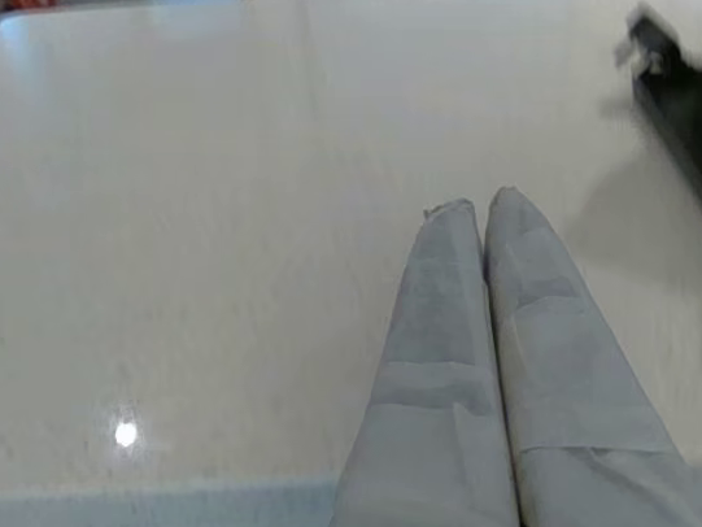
* **camera depth of pixel x=134, y=460:** 36.6 cm.
* **viewer distance to pixel x=138, y=486:** 35.5 cm.
* **real distance pixel x=196, y=65 to pixel x=589, y=42:** 32.3 cm.
* **farther from camera (pixel x=269, y=123 vs pixel x=196, y=65):** Pixel x=196, y=65.
* **distance camera to pixel x=109, y=98:** 67.8 cm.
* **camera-to-pixel x=589, y=42 distance:** 67.3 cm.
* **measured depth of pixel x=345, y=356:** 40.0 cm.
* **real distance pixel x=138, y=486 to pixel x=134, y=460:** 1.5 cm.
